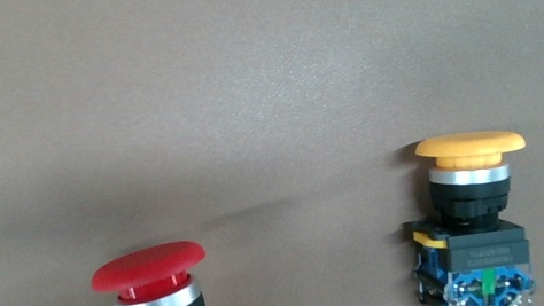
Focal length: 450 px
longest extent of the red button: 0.037 meters
range to the red button: 0.142 meters
